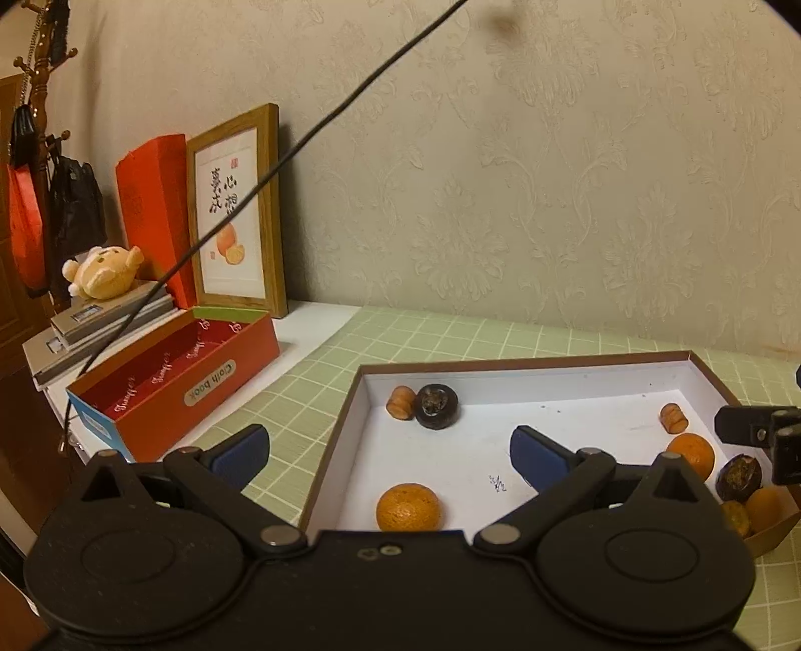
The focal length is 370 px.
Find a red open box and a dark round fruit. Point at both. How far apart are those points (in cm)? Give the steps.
Red open box: at (175, 385), depth ≈ 31.4 cm
Dark round fruit: at (437, 405), depth ≈ 30.1 cm
Offset across the image ≈ 24.6 cm
Depth offset = 31.4 - 30.1 = 1.3 cm
Distance = sqrt(offset across the image^2 + depth offset^2) = sqrt(24.6^2 + 1.3^2) = 24.6 cm
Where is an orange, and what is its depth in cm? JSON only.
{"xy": [410, 507], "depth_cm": 20.3}
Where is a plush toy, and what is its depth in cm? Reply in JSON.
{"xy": [103, 270], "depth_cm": 57.6}
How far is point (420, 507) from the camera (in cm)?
20.3
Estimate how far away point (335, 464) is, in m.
0.245
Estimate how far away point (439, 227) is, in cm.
49.0
